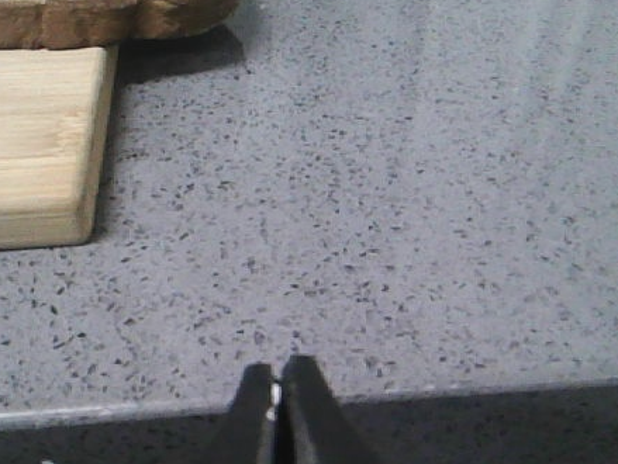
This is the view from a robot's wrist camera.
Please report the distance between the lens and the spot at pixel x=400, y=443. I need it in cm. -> 16.0cm
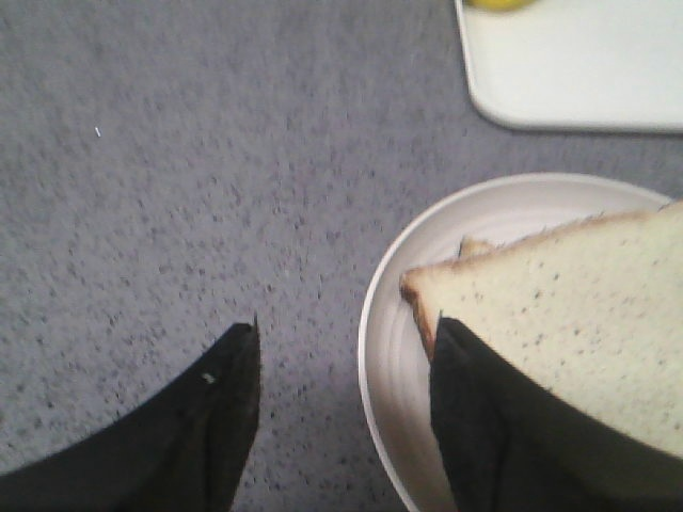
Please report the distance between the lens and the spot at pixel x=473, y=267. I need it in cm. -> 21.6cm
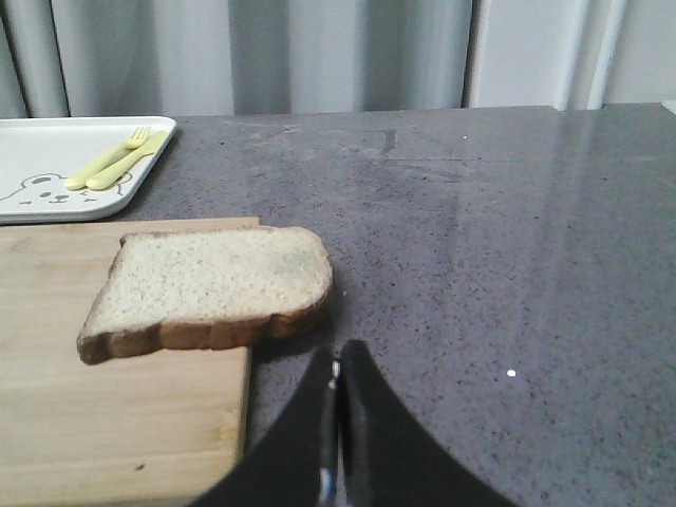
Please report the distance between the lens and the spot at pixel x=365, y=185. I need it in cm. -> 51.5cm
